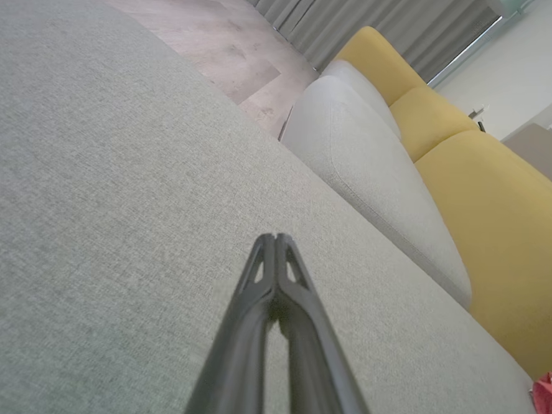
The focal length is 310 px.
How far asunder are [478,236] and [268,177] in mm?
908

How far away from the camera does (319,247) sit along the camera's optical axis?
0.278m

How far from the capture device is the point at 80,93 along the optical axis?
0.682ft

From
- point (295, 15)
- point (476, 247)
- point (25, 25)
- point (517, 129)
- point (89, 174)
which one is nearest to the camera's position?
point (89, 174)

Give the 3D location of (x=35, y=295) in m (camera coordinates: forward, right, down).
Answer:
(0.119, -0.099, 0.036)

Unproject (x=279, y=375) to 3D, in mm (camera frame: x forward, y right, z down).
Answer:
(169, 2, 97)

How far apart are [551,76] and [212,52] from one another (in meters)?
1.879

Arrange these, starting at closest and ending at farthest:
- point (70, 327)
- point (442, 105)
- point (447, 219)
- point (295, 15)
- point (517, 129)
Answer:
1. point (70, 327)
2. point (447, 219)
3. point (517, 129)
4. point (442, 105)
5. point (295, 15)

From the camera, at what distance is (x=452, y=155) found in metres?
1.388

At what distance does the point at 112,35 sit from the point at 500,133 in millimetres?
2034

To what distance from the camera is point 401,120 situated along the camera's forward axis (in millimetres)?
2145

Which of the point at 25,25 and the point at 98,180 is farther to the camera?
the point at 25,25

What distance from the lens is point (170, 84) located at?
0.990 feet

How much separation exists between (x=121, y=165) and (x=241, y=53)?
6.222 ft

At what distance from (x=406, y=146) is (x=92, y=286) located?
6.171 feet

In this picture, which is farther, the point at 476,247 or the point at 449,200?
the point at 449,200

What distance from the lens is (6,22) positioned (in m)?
0.211

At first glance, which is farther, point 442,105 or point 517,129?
point 442,105

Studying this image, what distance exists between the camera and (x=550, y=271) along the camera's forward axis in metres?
0.699

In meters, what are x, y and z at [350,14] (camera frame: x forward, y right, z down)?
(3.091, 0.745, -1.937)

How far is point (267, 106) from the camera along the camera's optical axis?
158.9cm

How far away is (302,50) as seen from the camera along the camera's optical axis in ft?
10.923

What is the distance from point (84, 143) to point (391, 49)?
284.8 centimetres
